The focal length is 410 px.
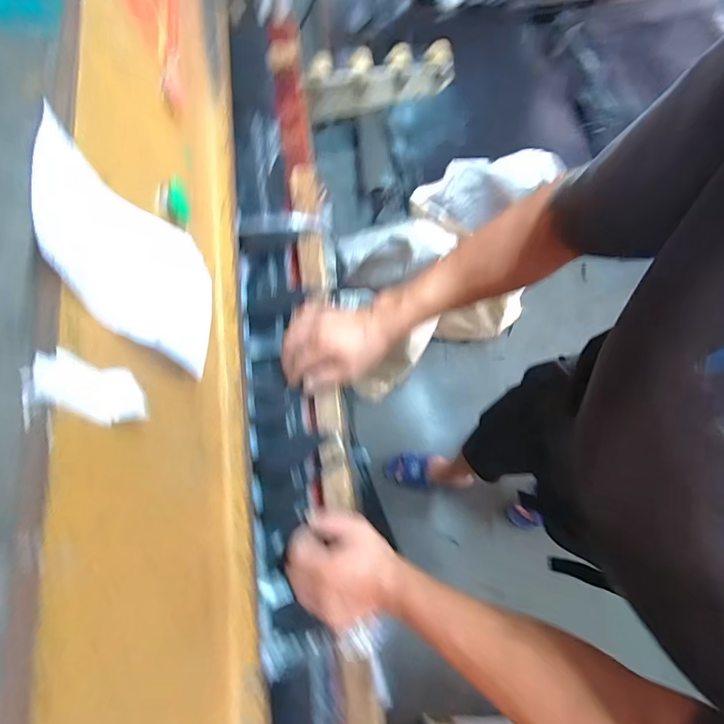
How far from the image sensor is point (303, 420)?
0.533 metres

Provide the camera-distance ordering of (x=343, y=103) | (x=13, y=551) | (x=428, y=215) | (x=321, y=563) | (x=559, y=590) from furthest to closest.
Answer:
(x=559, y=590)
(x=428, y=215)
(x=343, y=103)
(x=321, y=563)
(x=13, y=551)

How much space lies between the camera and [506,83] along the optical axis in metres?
1.463

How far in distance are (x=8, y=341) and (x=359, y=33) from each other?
2.222 meters

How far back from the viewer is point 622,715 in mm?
283

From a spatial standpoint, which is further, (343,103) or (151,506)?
(343,103)

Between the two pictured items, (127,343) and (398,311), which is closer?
(127,343)

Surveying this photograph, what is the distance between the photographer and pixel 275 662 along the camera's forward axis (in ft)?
1.457

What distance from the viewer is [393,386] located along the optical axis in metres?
1.426

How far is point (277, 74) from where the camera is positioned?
28.89 inches

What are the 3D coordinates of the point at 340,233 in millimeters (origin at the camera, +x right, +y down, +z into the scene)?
(-91, -548, 1731)

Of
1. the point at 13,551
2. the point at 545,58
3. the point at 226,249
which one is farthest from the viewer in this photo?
the point at 545,58

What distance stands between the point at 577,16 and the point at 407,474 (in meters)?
1.787

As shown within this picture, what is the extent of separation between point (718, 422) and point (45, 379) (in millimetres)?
384

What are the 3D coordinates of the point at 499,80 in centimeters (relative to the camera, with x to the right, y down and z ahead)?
(49.9, -101.9, 147.0)

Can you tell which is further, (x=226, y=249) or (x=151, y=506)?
(x=226, y=249)

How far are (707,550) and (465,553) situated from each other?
1107 millimetres

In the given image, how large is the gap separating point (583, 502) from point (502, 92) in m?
1.533

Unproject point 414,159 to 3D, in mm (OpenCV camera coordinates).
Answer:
(185, -722, 1443)

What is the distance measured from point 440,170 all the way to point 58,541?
61.30 inches

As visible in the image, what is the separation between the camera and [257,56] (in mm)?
717

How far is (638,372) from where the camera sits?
310mm

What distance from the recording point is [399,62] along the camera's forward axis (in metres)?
0.757
